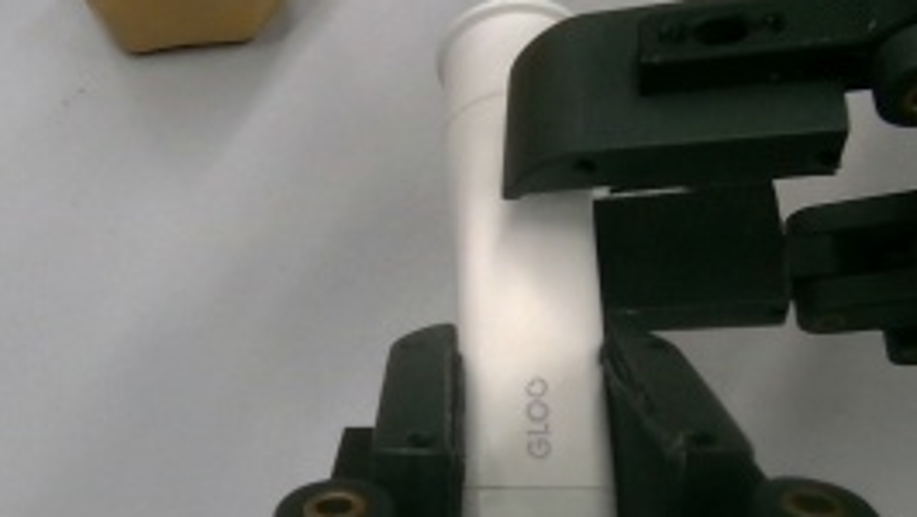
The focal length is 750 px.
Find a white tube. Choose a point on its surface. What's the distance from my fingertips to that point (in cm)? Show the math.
Where the fingertips would meet: pixel (512, 394), depth ≈ 11.4 cm
White tube: pixel (536, 442), depth ≈ 8.2 cm
Forward = object depth - fingertip depth = 8.2 - 11.4 = -3.2 cm
Right of the fingertips ≈ 0.0 cm
Down from the fingertips ≈ 0.3 cm
Distance = √(forward² + right² + down²) = √((-3.2)² + 0.0² + 0.3²) = 3.2 cm
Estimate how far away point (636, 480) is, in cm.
7.8
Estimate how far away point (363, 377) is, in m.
0.210
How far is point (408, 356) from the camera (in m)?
0.090
